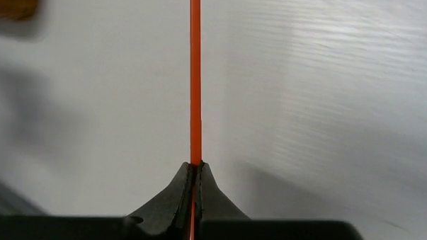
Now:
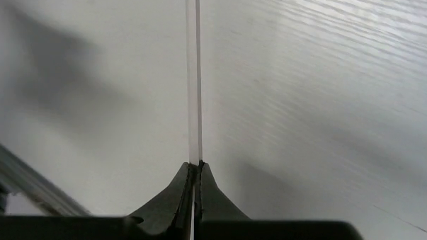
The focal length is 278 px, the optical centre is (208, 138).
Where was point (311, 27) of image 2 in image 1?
[258, 51]
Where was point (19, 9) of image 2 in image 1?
[31, 74]
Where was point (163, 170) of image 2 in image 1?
hidden
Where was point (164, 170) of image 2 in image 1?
hidden
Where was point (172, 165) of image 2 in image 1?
hidden
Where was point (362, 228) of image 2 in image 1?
hidden
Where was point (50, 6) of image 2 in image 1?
[53, 68]
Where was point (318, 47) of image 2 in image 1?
[267, 67]
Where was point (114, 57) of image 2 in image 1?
[105, 103]
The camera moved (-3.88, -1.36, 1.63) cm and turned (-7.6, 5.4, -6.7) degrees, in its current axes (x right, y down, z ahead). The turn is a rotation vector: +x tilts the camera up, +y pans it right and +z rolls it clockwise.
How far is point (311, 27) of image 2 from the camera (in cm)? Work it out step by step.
In image 1: (258, 51)
Lens distortion: small
Without the rotation = (258, 51) rotated by (7.6, -5.4, 6.7) degrees = (246, 15)
Parallax in x = 246 - 311 = -65 px
Pixels from centre = 246 - 208 = 38 px
Depth = (focal length · move right - pixels from centre · move ahead) / parallax = (278 · (-3.88) - 38 · 1.63) / (-65) = (-1078.64 - 61.94) / (-65) = -1140.58 / (-65) = 17.5 cm
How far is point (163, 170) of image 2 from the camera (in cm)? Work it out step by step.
In image 1: hidden, so can't triangulate
Depth by eye ≈ 24.4 cm
